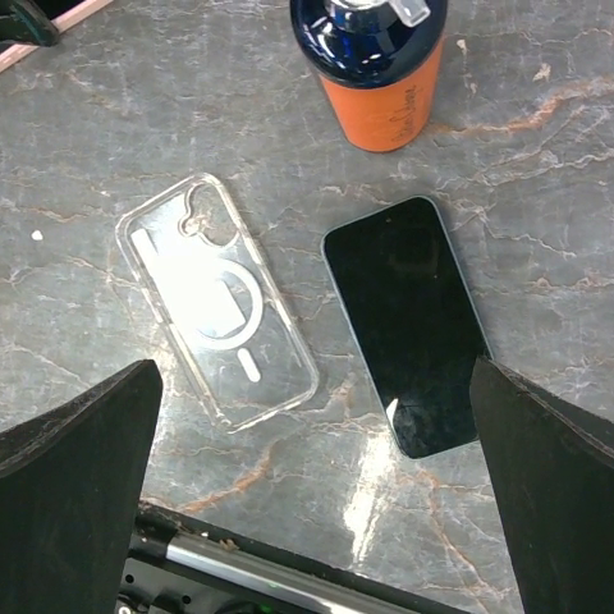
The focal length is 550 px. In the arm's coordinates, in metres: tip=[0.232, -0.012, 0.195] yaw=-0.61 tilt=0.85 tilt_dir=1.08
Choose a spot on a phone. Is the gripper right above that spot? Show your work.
Phone: at (394, 269)
Spot straight below the gripper: (360, 323)
Offset right in the image ≈ 0.020 m
Offset up in the image ≈ 0.031 m
Image right, in the arm's axes = (cos(yaw), sin(yaw)) = (cos(-0.61), sin(-0.61)) = (0.820, -0.573)
Image up, in the arm's axes = (-sin(yaw), cos(yaw)) = (0.573, 0.820)
Move = offset right × image right + offset up × image up = 0.020 × (0.820, -0.573) + 0.031 × (0.573, 0.820) = (0.034, 0.014) m
New position = tip + move = (0.232, -0.012) + (0.034, 0.014) = (0.266, 0.002) m
Distance to move = √(0.034² + 0.014²) = 0.037 m
Lined up (within 0.02 m)? 0.037 ≥ 0.02, so no
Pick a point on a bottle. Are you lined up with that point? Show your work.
Bottle: at (367, 39)
Spot straight below the gripper: (360, 323)
Offset right in the image ≈ 0.014 m
Offset up in the image ≈ 0.105 m
Image right, in the arm's axes = (cos(yaw), sin(yaw)) = (cos(-0.61), sin(-0.61)) = (0.820, -0.573)
Image up, in the arm's axes = (-sin(yaw), cos(yaw)) = (0.573, 0.820)
Move = offset right × image right + offset up × image up = 0.014 × (0.820, -0.573) + 0.105 × (0.573, 0.820) = (0.072, 0.078) m
New position = tip + move = (0.232, -0.012) + (0.072, 0.078) = (0.304, 0.066) m
Distance to move = √(0.072² + 0.078²) = 0.106 m
Lined up (within 0.02 m)? 0.106 ≥ 0.02, so no
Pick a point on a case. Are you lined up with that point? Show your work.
Case: at (206, 280)
Spot straight below the gripper: (360, 323)
Offset right in the image ≈ -0.096 m
Offset up in the image ≈ 0.026 m
Image right, in the arm's axes = (cos(yaw), sin(yaw)) = (cos(-0.61), sin(-0.61)) = (0.820, -0.573)
Image up, in the arm's axes = (-sin(yaw), cos(yaw)) = (0.573, 0.820)
Move = offset right × image right + offset up × image up = -0.096 × (0.820, -0.573) + 0.026 × (0.573, 0.820) = (-0.064, 0.076) m
New position = tip + move = (0.232, -0.012) + (-0.064, 0.076) = (0.168, 0.064) m
Distance to move = √((-0.064)² + 0.076²) = 0.099 m
Lined up (within 0.02 m)? 0.099 ≥ 0.02, so no
